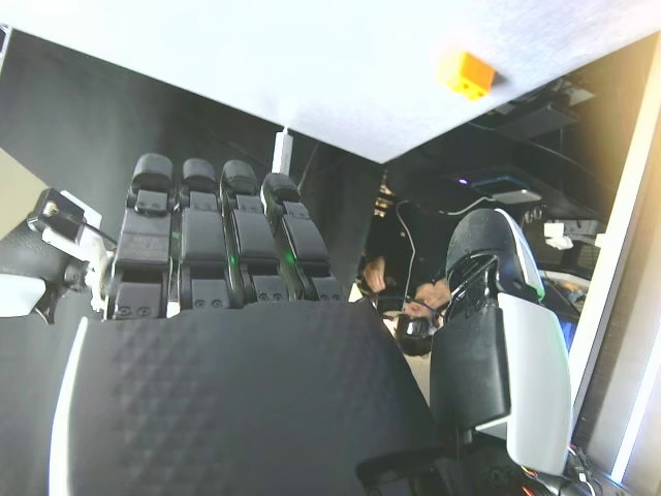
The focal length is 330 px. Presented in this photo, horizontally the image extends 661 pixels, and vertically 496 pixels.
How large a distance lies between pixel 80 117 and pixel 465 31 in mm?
640

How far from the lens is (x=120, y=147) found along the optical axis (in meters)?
0.596

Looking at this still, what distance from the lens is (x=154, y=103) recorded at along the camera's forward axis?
0.617 metres

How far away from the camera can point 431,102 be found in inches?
12.68

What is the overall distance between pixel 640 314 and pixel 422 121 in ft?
1.043

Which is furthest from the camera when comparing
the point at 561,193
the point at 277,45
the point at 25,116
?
the point at 561,193

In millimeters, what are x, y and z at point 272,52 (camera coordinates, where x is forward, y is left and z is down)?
(315, 58, -210)

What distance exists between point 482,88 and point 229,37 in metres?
0.238

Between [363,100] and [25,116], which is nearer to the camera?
[363,100]

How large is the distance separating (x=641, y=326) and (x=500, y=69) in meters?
0.311

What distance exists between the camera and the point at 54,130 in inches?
20.97

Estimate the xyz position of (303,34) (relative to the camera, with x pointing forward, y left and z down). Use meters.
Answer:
(0.276, 0.024, -0.200)

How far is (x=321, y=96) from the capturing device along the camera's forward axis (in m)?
0.372

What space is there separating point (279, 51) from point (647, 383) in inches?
19.63

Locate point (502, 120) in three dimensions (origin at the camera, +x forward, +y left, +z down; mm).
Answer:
(656, -349, -299)

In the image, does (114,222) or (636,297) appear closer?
(636,297)

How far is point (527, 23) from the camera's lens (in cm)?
19.1

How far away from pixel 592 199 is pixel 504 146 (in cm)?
33.4

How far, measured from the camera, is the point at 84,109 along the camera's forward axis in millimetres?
554

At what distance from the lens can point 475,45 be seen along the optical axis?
22.4 cm

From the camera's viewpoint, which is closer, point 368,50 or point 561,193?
point 368,50

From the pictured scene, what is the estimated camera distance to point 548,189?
0.838 metres

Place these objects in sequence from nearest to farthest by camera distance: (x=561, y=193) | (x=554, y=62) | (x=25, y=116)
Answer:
(x=554, y=62) → (x=25, y=116) → (x=561, y=193)
